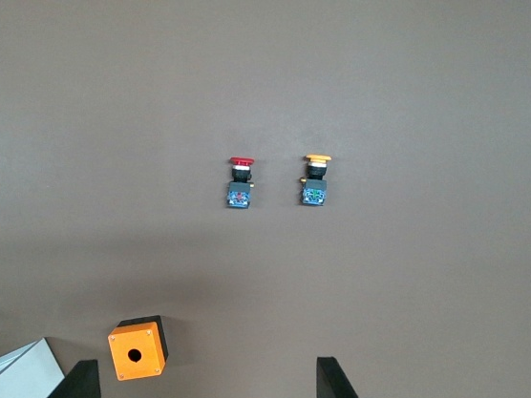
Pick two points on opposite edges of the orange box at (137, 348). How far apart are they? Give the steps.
Real size ≈ 9.5 cm
Edge pixels: (133, 319), (142, 377)
Size in pixels = √((142 − 133)² + (377 − 319)²) = 59 px
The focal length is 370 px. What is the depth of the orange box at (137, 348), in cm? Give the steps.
Distance from the camera = focal length × real size ÷ size in pixels = 370 × 9.5 ÷ 59 = 59.6 cm
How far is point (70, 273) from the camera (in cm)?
62.8
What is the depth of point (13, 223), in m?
0.618
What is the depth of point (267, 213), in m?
0.606
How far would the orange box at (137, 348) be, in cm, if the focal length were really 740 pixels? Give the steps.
Distance from the camera = focal length × real size ÷ size in pixels = 740 × 9.5 ÷ 59 = 119.2 cm
